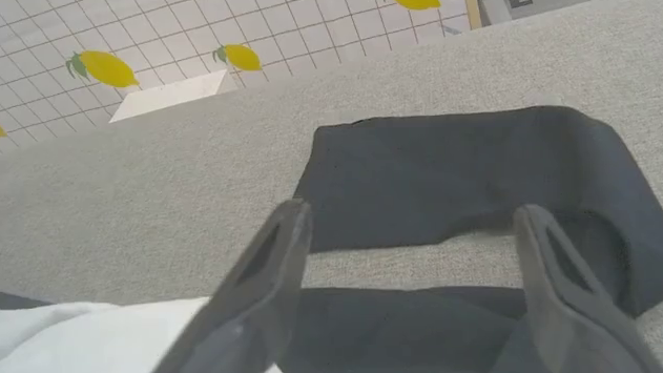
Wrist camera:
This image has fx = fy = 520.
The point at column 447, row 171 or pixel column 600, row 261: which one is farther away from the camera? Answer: the point at column 447, row 171
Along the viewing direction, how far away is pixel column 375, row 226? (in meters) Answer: 0.247 m
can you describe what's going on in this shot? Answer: two gripper fingers reach in from the bottom over some dark grey fabric spread out on a light grey surface. there's a bit of white cloth at the lower left. behind it all is a white background with a grid pattern and yellow lemons.
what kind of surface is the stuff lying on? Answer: it's lying on a light grey, fabric-like surface.
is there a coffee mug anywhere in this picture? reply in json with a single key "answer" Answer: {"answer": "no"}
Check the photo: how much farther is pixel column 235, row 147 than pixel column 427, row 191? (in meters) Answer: 0.097 m
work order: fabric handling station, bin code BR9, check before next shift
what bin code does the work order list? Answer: bin code BR9
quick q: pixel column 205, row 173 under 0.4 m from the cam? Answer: yes
